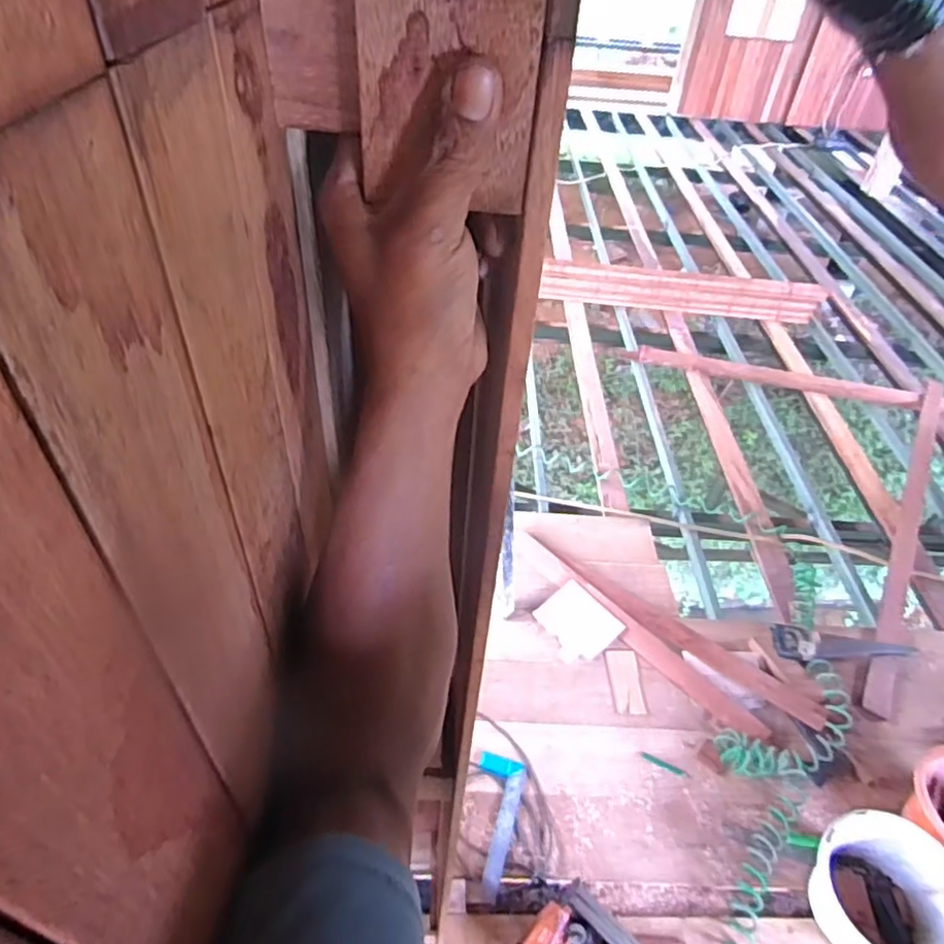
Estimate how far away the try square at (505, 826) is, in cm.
144.0
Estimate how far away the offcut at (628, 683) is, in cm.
174.8
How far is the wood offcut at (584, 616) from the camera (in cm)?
187.0
